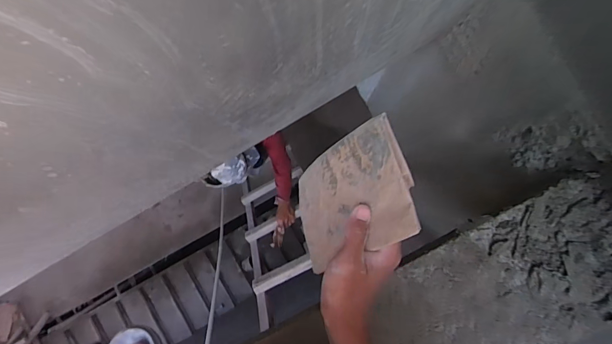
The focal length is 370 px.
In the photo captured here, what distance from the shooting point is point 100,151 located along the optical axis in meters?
0.26

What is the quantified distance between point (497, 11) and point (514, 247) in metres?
0.30

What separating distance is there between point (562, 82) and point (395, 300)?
33.4cm

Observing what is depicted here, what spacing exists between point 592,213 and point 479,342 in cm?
22.0

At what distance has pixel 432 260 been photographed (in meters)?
0.52

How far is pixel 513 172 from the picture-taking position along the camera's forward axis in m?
0.59

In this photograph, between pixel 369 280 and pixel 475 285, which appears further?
pixel 475 285

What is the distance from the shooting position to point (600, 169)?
1.575 feet

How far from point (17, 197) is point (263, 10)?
0.22 m

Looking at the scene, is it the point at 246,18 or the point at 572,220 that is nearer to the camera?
the point at 246,18

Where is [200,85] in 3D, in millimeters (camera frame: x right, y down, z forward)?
(-73, -59, 246)

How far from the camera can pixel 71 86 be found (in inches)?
6.50

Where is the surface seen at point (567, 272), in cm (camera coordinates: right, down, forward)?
(33.6, 13.1, 50.4)

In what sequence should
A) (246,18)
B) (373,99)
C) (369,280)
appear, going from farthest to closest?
(373,99) → (369,280) → (246,18)

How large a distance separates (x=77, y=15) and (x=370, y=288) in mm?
299

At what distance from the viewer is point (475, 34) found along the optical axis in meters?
0.53

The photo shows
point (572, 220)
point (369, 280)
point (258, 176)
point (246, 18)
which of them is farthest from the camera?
point (258, 176)

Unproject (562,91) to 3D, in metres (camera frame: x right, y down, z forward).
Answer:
(0.274, -0.086, 0.430)

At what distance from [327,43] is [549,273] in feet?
1.40

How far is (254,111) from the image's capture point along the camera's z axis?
1.249ft

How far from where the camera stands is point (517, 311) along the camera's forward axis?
0.51 meters

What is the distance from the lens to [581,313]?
20.36 inches

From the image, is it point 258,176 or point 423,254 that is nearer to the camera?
point 423,254
